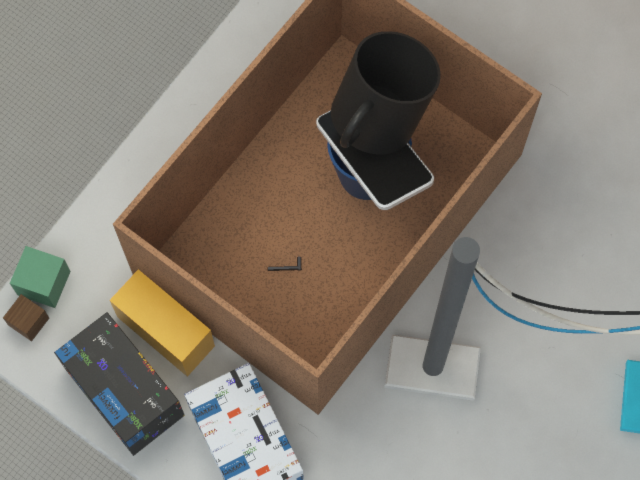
the block at 162,322 depth from viewpoint = 1.59 m.
larger camera distance the spot at pixel 304,364 or the spot at pixel 291,142 = The spot at pixel 291,142.
the block at 162,322 to the spot at pixel 271,331 straight line = 0.13 m.
the mug at 391,77 distance to camera = 1.61 m.
the mug at 391,77 to the spot at pixel 244,175 straight line = 0.22 m.
